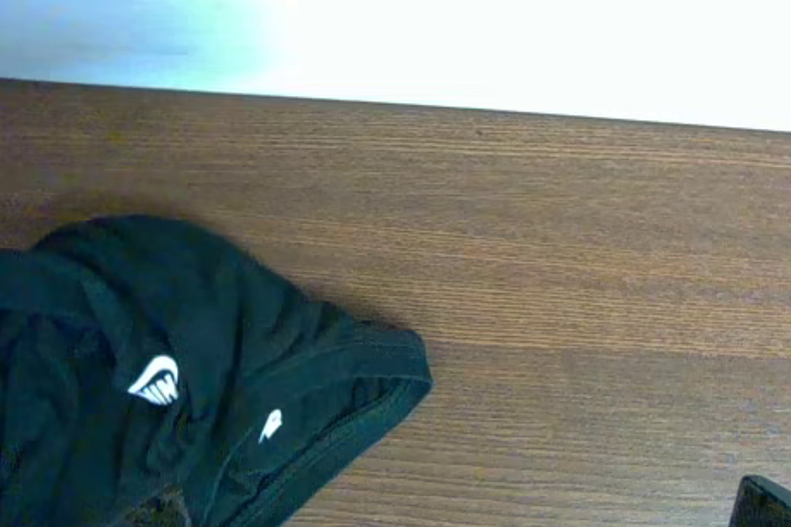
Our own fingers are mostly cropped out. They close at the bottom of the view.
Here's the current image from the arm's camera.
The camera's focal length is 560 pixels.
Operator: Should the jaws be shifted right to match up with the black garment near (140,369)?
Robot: nope
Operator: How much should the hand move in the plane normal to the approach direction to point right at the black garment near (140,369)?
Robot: left: 6.5 inches, then down: 3.2 inches
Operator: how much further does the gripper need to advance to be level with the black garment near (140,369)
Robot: 6.7 inches
